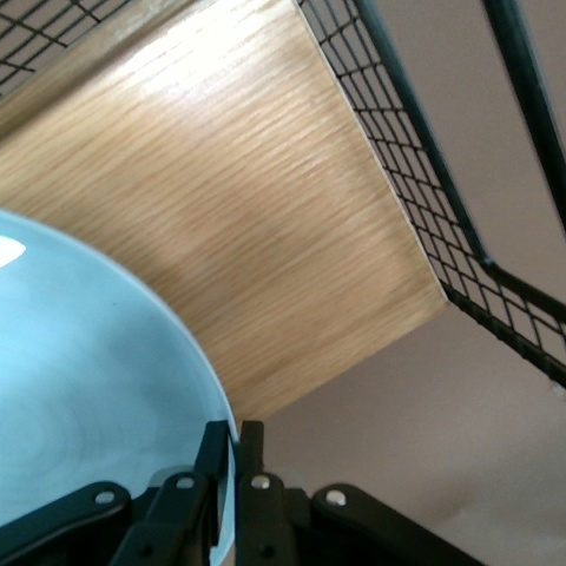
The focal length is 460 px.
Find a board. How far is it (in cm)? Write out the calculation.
Location: (241, 211)
Edges: (83, 84), (277, 409)
Apparent span = sqrt((277 - 83)^2 + (409 - 84)^2) = 378 px
Real span ≈ 14.4 cm
Depth = focal length * real span / apparent span = 460 * 14.4 / 378 = 17.5 cm
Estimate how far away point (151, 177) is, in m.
0.159
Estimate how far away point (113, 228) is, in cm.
16.3
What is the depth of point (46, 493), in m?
0.177
